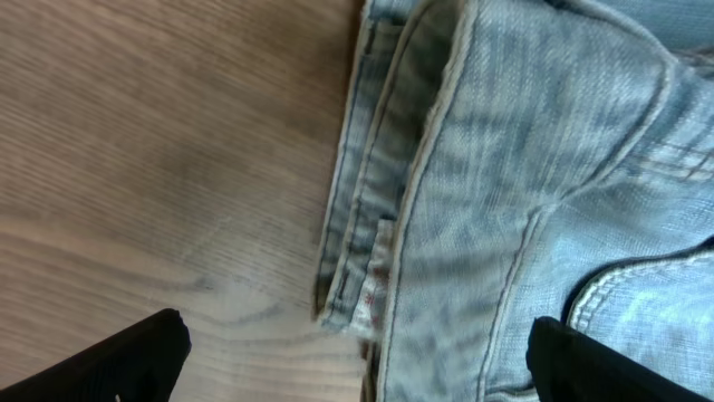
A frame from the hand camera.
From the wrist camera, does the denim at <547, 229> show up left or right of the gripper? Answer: Right for the denim at <547, 229>.
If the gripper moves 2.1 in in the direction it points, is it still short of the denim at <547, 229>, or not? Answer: Yes.
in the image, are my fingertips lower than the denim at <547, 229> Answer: Yes.
